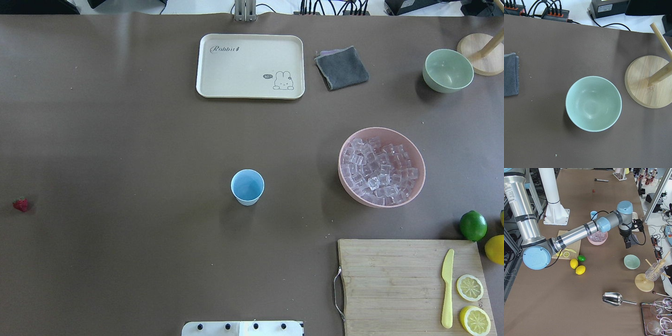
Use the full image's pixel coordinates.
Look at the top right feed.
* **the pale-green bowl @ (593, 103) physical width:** 13.4cm
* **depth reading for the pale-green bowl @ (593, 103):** 44.8cm
